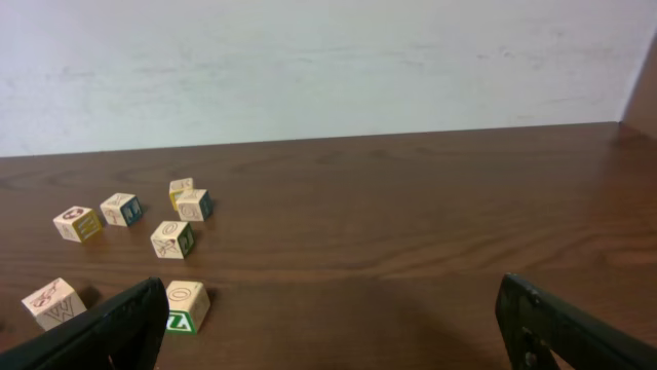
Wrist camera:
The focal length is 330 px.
If the hand keeps moving straight where it points, how far until the fingertips are level with the block at pixel (53, 303), in centimeters? Answer in JSON.
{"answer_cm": 13.7}

What is the current distance between the fingertips and the blue-faced cube at pixel (121, 209), in centimeters? Answer in JSON.
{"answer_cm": 38.7}

How far do I need to slide sideways to line up with the block at pixel (53, 303), in centimeters? Answer in JSON. Count left as positive.
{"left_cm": 23.0}

